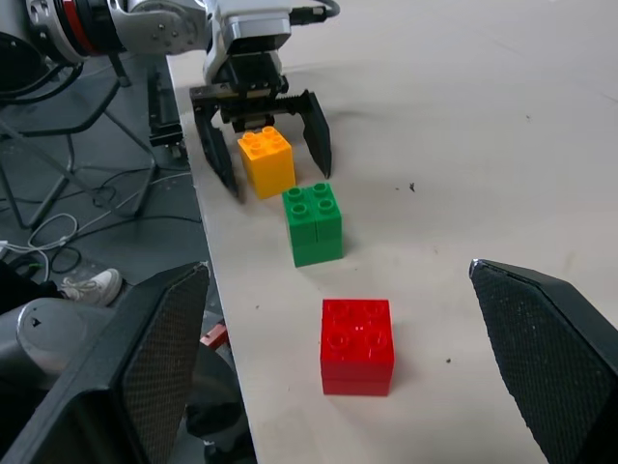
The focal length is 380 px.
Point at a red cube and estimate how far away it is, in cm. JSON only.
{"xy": [357, 350], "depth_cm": 16.1}
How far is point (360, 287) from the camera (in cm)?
22.4
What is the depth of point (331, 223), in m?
0.219
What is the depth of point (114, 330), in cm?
6.4
